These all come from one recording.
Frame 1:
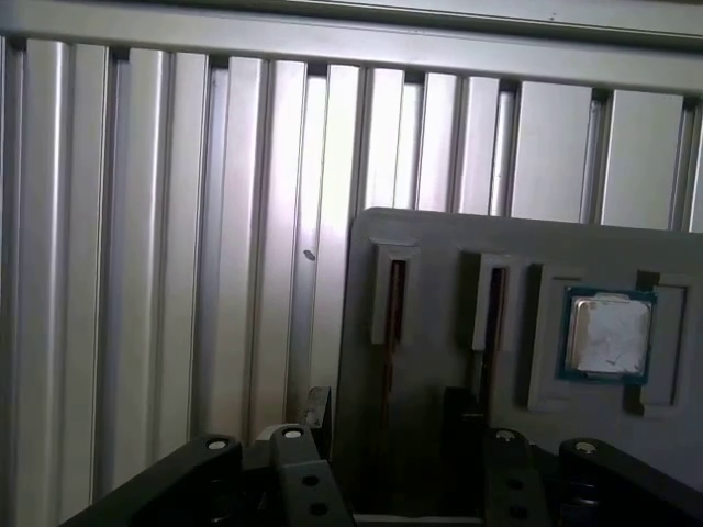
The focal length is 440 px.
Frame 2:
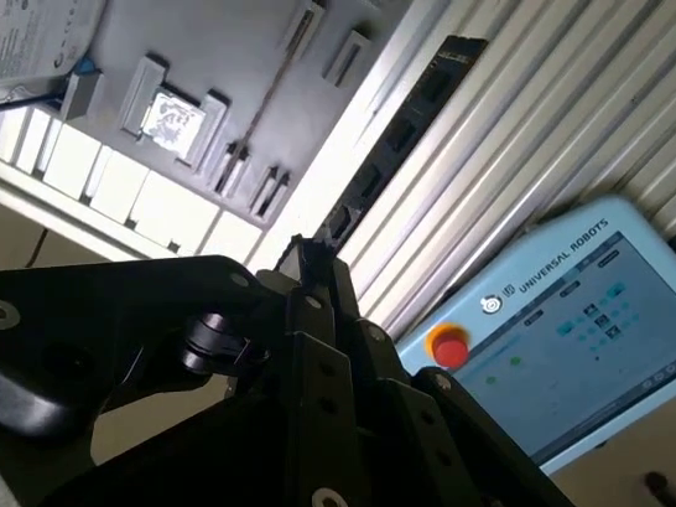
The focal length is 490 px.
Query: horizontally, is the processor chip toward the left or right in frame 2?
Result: Left.
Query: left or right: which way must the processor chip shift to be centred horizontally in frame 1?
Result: Left.
